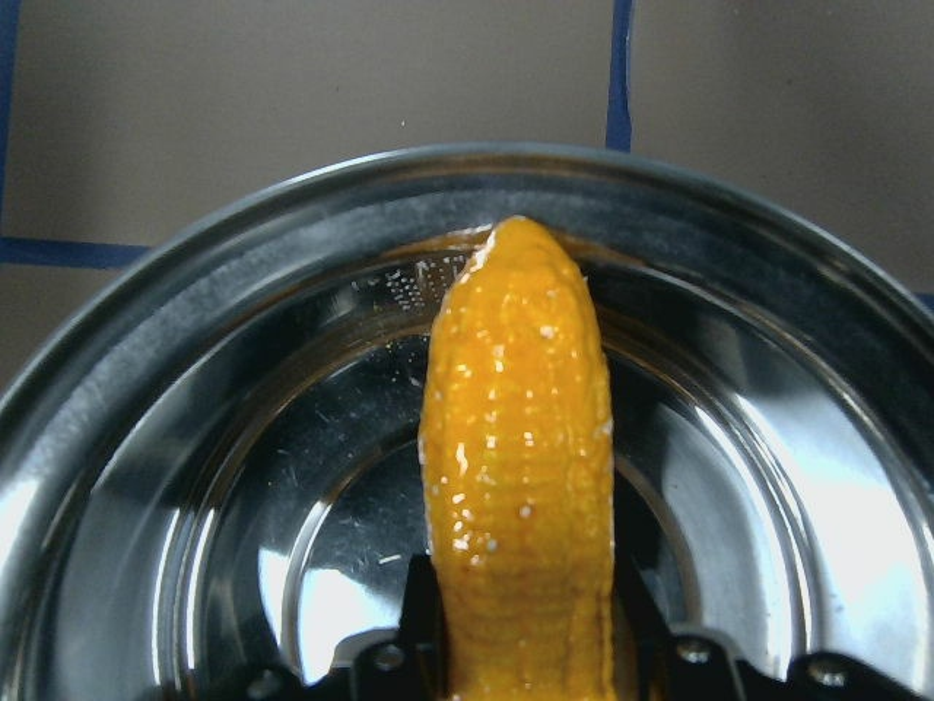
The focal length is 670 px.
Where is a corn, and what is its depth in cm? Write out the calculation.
Location: (517, 438)
Edge pixels: (421, 462), (613, 457)
Size in the image = sqrt((613 - 421)**2 + (462 - 457)**2) = 192 px
Real size ~ 4.2 cm
Distance from the camera = focal length * real size / size in the image = 670 * 4.2 / 192 = 14.7 cm
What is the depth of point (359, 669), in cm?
11.0
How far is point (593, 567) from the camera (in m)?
0.143
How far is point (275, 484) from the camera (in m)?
0.212
